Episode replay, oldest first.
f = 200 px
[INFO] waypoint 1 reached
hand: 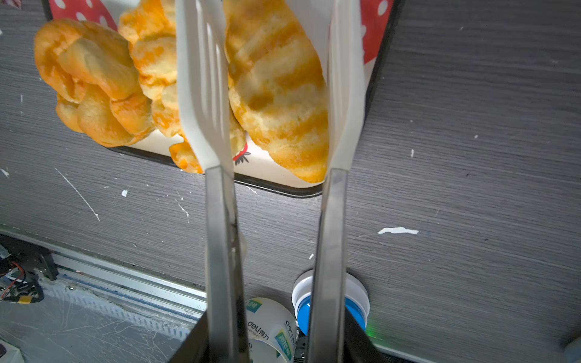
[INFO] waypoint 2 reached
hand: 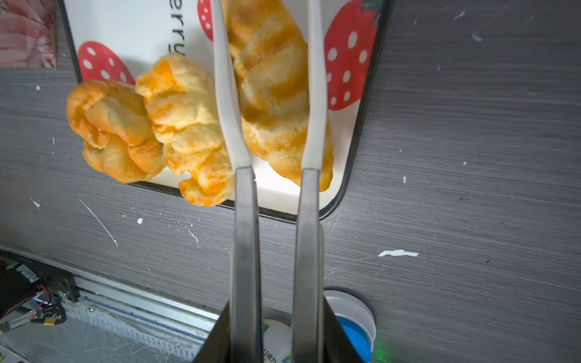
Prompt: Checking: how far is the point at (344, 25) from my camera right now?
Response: 0.144 m

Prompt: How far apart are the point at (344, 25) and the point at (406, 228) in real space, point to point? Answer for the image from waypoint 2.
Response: 0.166 m

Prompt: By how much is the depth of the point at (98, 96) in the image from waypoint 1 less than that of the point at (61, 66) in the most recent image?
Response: 0.068 m

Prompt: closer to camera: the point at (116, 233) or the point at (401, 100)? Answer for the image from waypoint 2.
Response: the point at (401, 100)

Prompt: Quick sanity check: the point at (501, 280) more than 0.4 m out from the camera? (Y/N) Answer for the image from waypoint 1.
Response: N

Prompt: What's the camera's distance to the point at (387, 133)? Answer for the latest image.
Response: 0.164 m

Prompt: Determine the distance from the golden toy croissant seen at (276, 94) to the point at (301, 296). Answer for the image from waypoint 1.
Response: 0.197 m

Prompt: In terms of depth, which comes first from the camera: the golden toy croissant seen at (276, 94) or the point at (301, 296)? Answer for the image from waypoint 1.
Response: the golden toy croissant seen at (276, 94)

